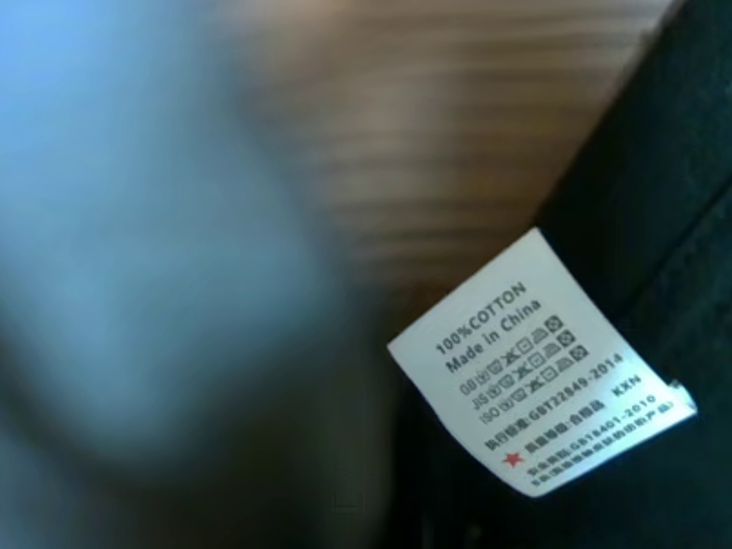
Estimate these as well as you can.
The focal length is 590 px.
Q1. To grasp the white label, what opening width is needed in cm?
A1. 3.1 cm

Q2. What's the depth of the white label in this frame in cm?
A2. The white label sits about 9.0 cm away.

